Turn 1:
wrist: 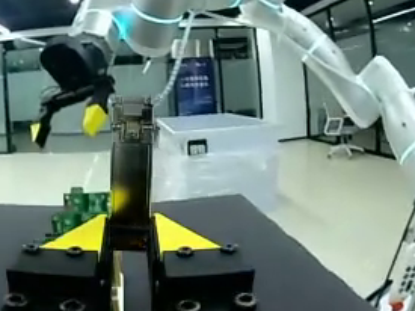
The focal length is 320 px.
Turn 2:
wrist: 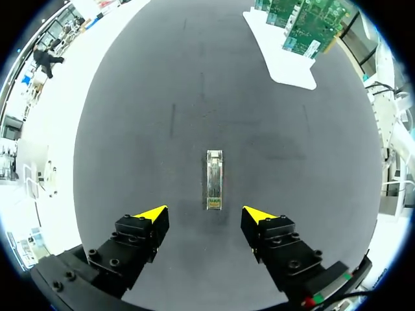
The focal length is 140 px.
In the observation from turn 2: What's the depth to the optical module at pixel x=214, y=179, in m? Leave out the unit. 0.13
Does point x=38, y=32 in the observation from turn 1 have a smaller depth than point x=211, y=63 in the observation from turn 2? no
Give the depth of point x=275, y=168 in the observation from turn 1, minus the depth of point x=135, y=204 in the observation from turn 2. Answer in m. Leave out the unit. 2.58
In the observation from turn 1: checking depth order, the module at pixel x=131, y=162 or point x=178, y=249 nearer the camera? point x=178, y=249
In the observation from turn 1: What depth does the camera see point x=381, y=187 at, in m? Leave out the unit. 3.05
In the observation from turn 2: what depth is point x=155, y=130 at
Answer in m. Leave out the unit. 0.14
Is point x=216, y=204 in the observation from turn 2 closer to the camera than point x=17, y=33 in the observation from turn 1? yes
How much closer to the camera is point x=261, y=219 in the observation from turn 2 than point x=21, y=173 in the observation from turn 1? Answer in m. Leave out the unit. 3.75
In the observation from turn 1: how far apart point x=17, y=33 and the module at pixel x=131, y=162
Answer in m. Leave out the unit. 6.29
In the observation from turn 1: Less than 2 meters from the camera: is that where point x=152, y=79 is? no
